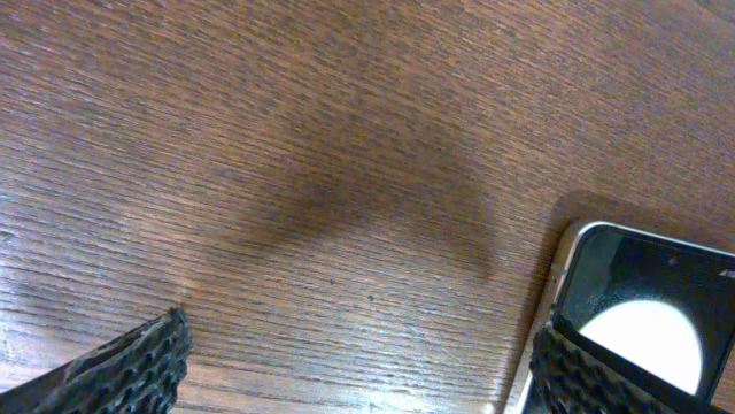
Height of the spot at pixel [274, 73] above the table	0.0 cm.
